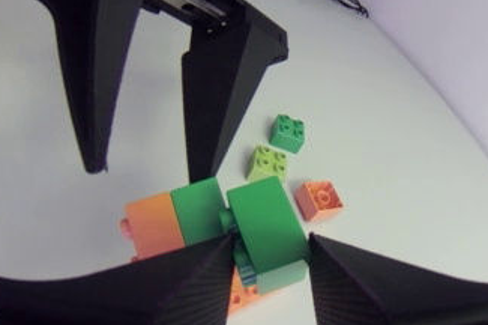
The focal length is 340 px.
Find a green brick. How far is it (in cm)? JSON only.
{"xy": [287, 137], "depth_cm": 34.8}
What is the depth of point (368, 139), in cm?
44.7
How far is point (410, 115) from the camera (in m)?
0.57
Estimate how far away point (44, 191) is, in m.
0.21
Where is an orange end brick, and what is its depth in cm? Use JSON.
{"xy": [317, 199], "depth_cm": 30.2}
